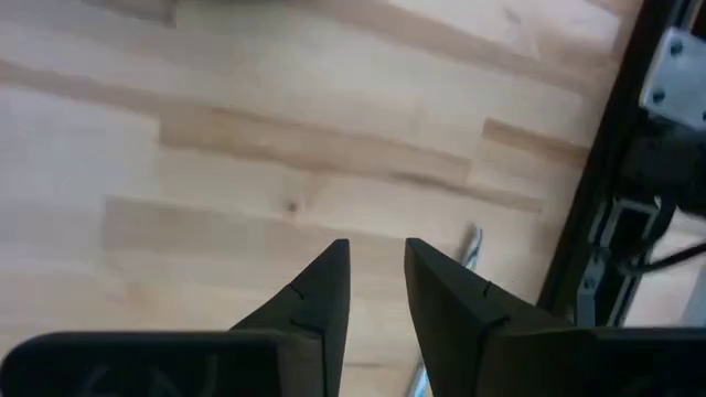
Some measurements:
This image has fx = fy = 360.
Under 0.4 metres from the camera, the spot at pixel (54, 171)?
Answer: Yes.
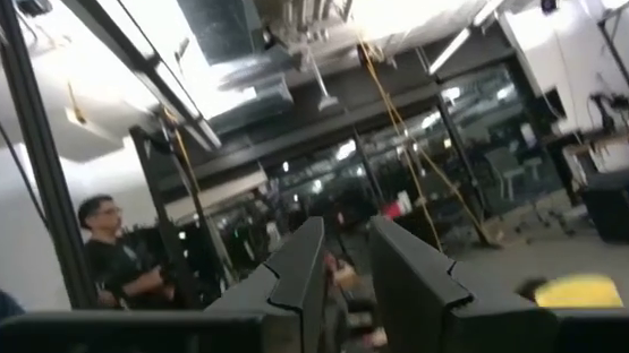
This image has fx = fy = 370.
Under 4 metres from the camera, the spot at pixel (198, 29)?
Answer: Yes.
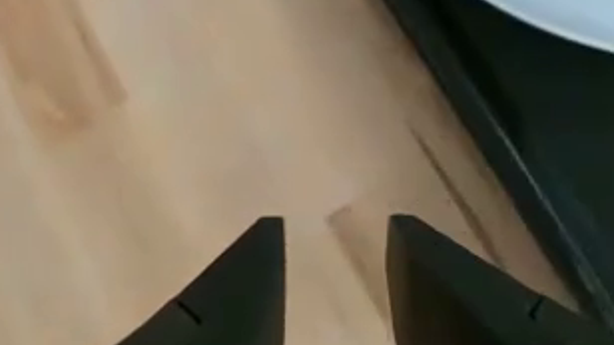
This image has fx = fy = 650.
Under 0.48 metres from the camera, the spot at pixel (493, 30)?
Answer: Yes.
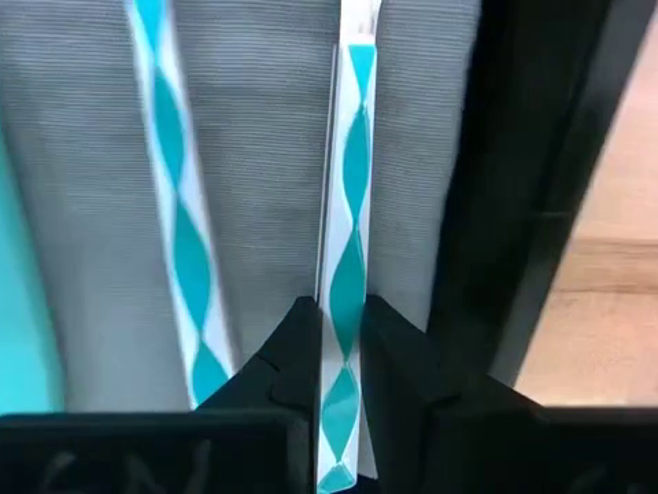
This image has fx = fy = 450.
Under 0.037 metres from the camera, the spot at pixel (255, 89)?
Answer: No.
